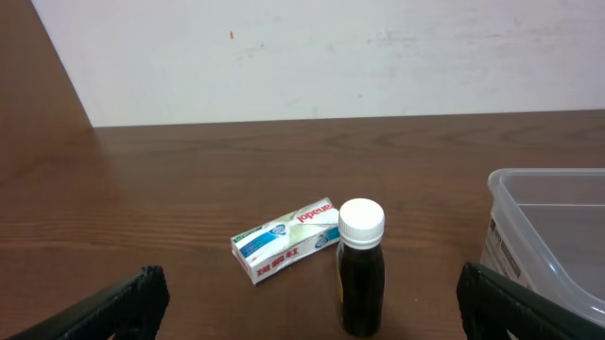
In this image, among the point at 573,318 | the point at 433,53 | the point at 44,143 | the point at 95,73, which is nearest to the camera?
the point at 573,318

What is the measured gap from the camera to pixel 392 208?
372mm

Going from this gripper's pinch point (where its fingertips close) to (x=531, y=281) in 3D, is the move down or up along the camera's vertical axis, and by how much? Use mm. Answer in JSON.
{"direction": "down", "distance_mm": 35}

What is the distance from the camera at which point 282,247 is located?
0.289 m

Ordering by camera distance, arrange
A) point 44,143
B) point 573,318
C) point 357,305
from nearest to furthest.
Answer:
point 573,318, point 357,305, point 44,143

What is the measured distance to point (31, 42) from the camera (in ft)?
1.848

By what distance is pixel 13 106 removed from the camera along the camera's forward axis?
0.531m

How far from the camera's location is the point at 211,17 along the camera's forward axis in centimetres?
54.4

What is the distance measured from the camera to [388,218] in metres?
0.358

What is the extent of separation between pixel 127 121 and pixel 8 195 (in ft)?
0.856

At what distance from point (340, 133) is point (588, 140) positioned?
1.272ft

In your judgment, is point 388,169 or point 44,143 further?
point 44,143

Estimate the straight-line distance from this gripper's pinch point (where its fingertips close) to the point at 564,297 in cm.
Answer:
15.0

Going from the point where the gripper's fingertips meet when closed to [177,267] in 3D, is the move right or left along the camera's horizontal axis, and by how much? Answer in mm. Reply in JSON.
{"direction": "left", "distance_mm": 132}

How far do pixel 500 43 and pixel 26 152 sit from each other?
0.859m

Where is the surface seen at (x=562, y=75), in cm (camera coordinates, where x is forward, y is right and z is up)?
(53.5, 45.4, 16.9)

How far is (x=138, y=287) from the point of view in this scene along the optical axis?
0.266ft

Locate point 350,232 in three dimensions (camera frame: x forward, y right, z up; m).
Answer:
(0.194, 0.028, -0.039)

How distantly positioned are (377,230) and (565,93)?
58.5cm

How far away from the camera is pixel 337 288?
11.13 inches

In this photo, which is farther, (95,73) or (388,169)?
(95,73)

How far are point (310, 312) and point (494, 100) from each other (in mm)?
530

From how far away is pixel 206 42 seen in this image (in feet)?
1.859

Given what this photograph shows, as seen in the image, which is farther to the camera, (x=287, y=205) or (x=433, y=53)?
(x=433, y=53)

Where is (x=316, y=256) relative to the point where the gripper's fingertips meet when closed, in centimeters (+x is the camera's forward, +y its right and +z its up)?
(22.2, 1.3, -5.5)

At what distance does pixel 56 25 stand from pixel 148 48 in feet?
0.592

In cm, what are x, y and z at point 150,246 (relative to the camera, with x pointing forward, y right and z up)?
(34.8, -17.6, -8.7)
